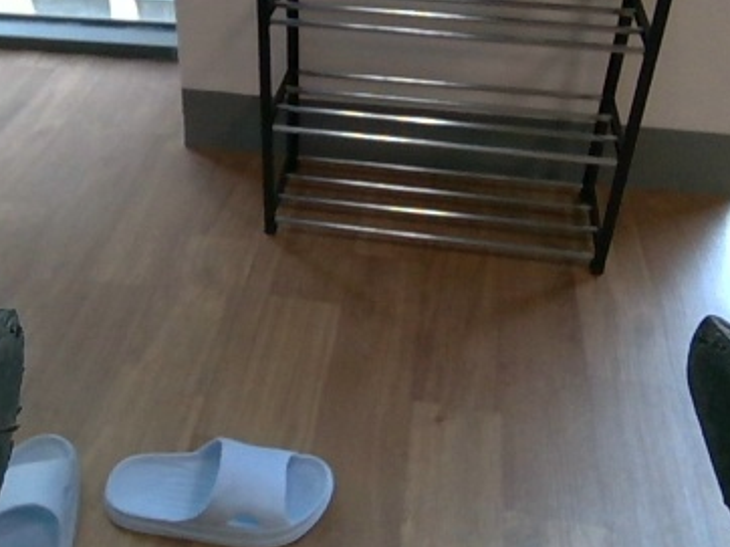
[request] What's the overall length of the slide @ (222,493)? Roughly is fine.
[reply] About 9 inches.
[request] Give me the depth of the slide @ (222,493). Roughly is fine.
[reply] 30 inches, roughly.
